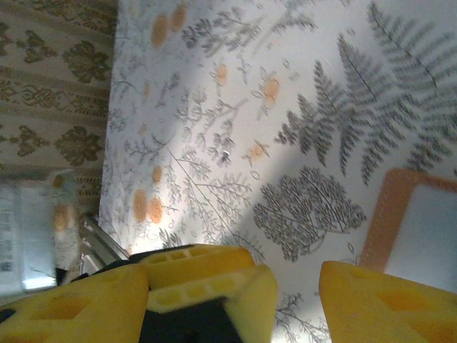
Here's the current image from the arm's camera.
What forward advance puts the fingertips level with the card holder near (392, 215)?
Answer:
Still 4.0 cm.
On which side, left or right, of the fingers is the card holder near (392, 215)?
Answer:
I'd say right.
